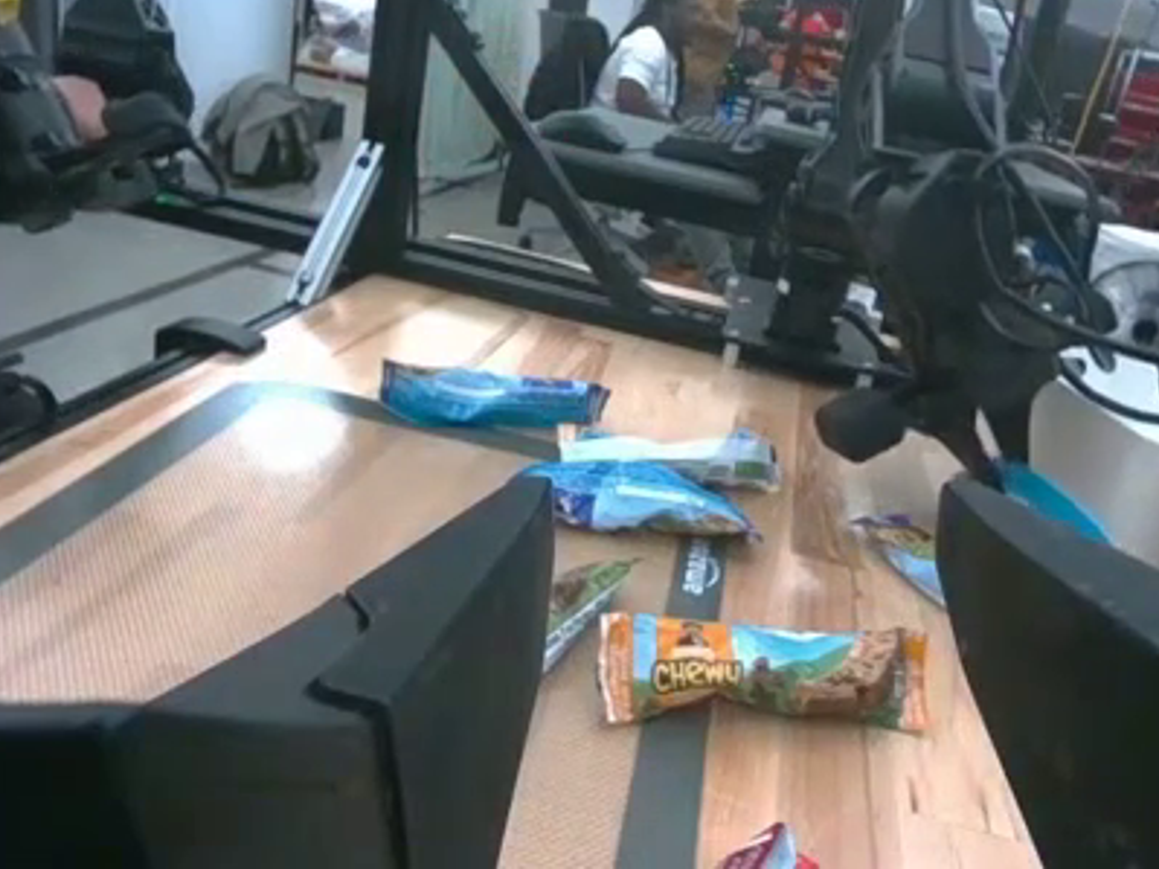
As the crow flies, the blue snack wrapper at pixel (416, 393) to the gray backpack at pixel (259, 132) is 441 centimeters.
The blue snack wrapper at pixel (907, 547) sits 52 centimeters from the camera.
